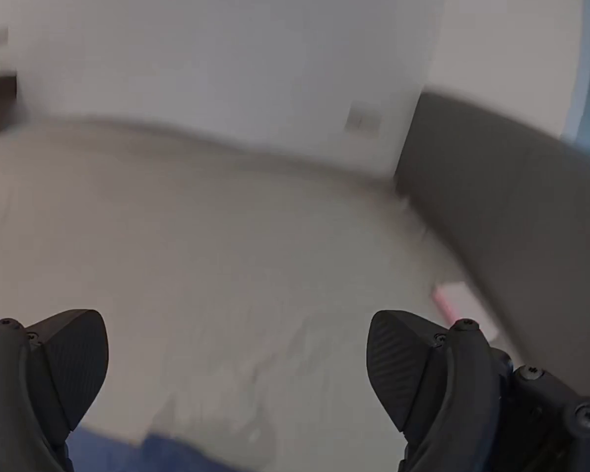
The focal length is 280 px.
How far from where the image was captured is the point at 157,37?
3.086ft

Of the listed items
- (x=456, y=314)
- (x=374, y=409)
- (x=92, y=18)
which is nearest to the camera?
(x=374, y=409)

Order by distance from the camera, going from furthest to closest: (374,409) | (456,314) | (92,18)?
(92,18), (456,314), (374,409)

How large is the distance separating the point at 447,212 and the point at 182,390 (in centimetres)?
103.3

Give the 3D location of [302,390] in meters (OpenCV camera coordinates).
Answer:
(0.023, 0.263, 0.440)

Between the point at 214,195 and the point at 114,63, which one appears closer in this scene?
the point at 214,195

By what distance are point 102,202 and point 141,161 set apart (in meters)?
0.314

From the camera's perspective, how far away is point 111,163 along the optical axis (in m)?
0.827

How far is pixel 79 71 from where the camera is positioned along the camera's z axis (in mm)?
949

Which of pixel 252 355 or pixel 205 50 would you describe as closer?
pixel 252 355

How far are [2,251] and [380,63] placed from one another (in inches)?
62.12

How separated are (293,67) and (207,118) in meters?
0.478

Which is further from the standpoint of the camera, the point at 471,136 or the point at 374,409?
the point at 471,136

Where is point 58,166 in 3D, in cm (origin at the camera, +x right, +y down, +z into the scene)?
(-81.1, -21.2, 70.6)

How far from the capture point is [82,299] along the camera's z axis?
1.369 feet

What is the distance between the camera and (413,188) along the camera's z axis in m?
1.242

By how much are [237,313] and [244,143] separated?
3.242 ft

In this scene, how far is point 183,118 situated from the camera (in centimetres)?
119.2

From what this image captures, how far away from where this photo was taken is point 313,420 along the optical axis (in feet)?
1.310

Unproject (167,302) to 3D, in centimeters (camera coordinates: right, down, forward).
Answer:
(-23.8, 13.5, 49.5)

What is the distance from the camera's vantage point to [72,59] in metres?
0.901

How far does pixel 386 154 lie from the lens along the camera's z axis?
4.634 ft

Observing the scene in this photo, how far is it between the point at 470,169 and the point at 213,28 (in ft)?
3.960
